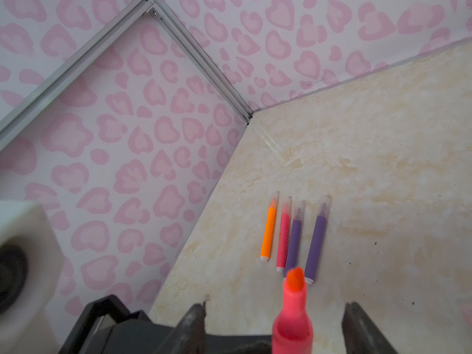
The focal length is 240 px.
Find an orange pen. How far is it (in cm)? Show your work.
Pixel: (276, 194)
Edges: (264, 260), (275, 192)
Apparent size = √((275 − 264)² + (260 − 192)²) = 69 px
True size ≈ 13.4 cm
Distance = focal length × true size / apparent size = 240 × 13.4 / 69 = 46.6 cm
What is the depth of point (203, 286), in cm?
48.6
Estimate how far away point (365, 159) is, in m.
0.415
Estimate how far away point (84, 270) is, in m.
0.542
